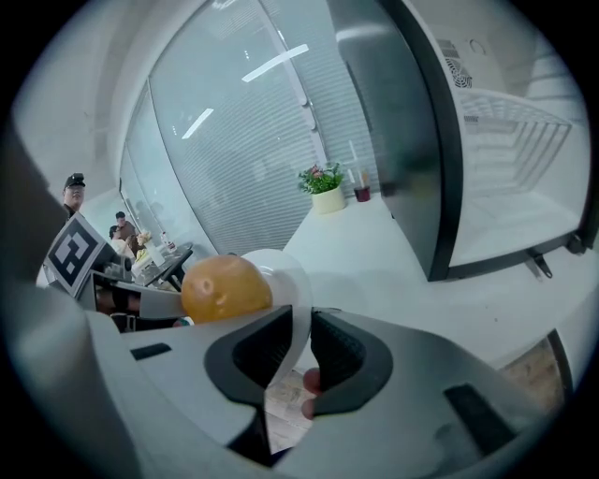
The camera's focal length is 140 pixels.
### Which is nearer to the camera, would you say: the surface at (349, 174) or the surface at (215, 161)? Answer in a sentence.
The surface at (349, 174) is in front.

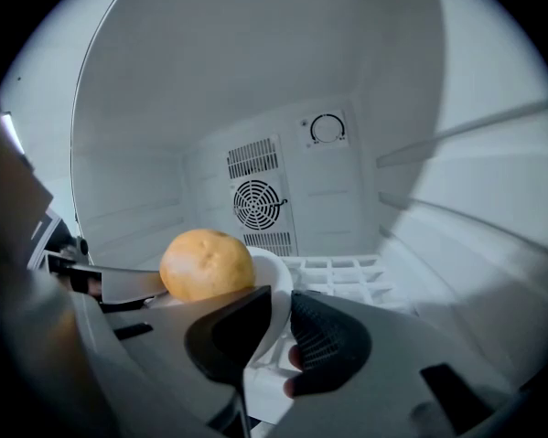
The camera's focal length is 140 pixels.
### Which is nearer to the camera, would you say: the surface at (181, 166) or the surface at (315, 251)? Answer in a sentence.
The surface at (315, 251) is in front.

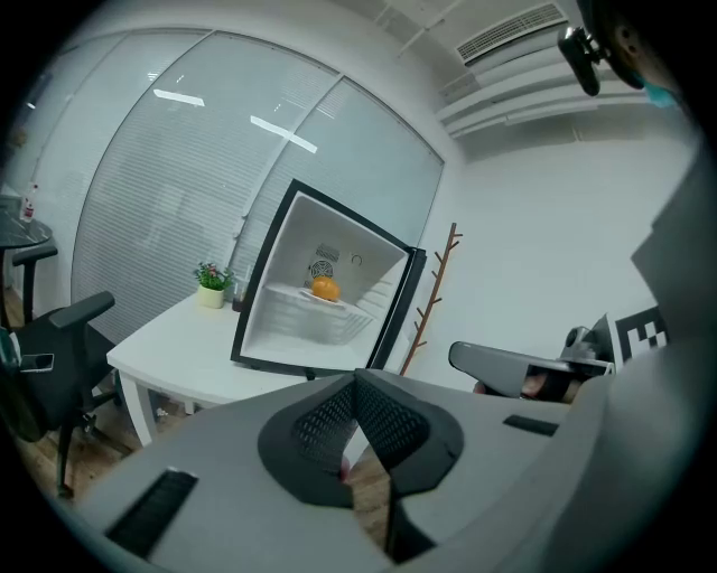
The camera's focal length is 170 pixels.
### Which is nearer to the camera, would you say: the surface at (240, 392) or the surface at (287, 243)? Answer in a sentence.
The surface at (240, 392) is in front.

